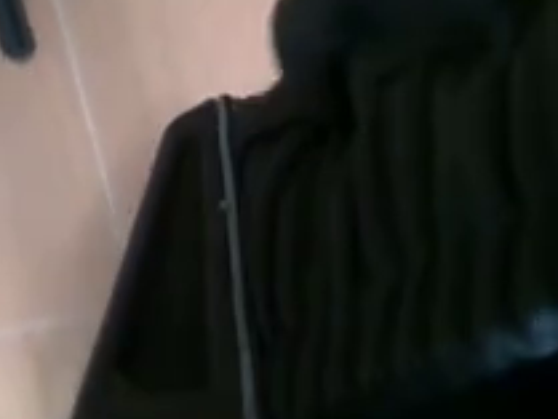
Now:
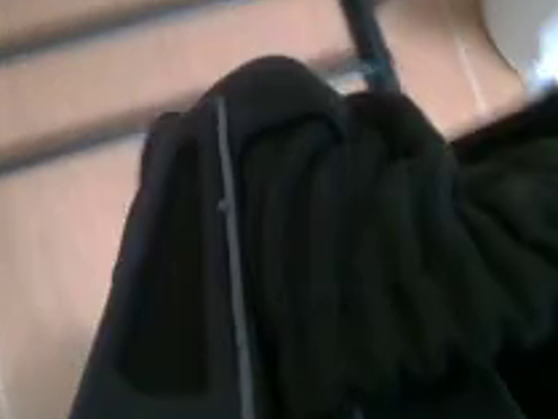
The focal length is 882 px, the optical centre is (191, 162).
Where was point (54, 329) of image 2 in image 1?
[166, 118]
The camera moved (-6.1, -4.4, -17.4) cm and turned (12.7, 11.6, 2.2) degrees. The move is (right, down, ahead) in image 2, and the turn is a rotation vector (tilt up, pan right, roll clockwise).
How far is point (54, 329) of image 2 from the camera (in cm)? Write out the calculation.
Same point in image 1: (166, 118)
Lens distortion: small
Corrected for the turn = (166, 118) rotated by (-12.7, -11.6, -2.2) degrees = (-17, 322)
Shift in x = -17 - 54 = -71 px
Pixels from centre = -17 - 191 = -208 px
Depth = (focal length * move right - pixels from centre * move ahead) / shift = (882 * (-6.1) - (-208) * (-17.4)) / (-71) = (-5380.2 - 3619.2) / (-71) = -8999.4 / (-71) = 126.8 cm
